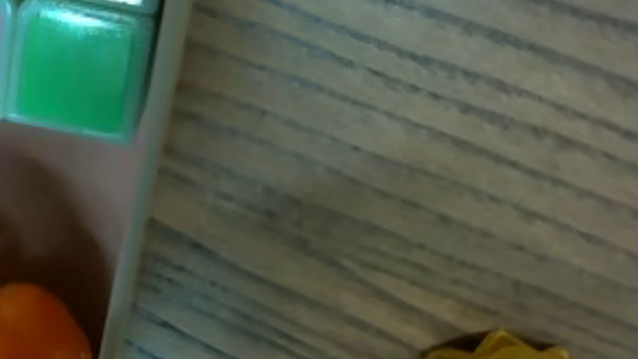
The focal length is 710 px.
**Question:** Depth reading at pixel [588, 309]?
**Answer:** 18.6 centimetres.

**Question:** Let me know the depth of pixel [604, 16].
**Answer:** 16.3 centimetres.

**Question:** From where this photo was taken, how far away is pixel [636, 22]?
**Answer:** 16.5 centimetres.

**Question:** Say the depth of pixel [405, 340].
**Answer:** 18.1 centimetres.

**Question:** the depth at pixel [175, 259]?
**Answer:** 16.7 centimetres.

